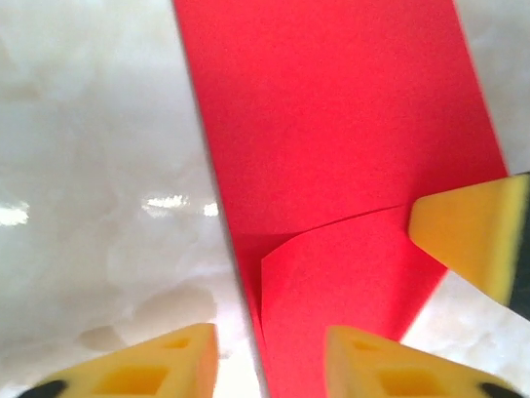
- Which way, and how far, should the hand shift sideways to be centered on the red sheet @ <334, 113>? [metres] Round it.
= right: 0.02
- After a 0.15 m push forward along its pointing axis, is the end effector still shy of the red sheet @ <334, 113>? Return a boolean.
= False
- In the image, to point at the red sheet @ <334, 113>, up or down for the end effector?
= up
